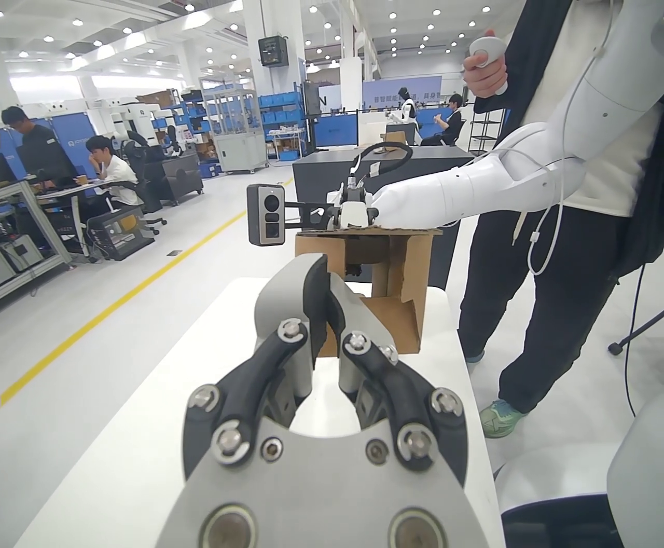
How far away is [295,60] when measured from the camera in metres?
5.458

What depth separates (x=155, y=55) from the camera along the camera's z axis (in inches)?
206.14

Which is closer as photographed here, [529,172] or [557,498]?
[529,172]

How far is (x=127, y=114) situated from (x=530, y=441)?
515.3 centimetres

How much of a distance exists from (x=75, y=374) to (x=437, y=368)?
5.884ft

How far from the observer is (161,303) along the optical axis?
5.729ft

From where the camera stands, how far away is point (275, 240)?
0.908 ft

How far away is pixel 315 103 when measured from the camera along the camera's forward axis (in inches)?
235.80

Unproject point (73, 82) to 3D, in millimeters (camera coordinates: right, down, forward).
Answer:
(-4969, -3844, 4323)

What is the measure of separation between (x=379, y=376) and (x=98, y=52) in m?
8.096

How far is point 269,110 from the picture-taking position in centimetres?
578.4

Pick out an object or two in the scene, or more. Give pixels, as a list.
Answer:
- carton (385, 275)

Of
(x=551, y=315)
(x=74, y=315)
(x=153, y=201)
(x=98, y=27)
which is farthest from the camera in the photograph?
(x=98, y=27)

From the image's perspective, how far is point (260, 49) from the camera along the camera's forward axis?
5.319 m

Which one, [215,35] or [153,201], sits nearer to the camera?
[153,201]

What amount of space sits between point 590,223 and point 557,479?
0.593 metres

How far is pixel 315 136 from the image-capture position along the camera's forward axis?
6.107 meters

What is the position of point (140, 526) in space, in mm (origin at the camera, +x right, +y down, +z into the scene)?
(-233, 318, 280)
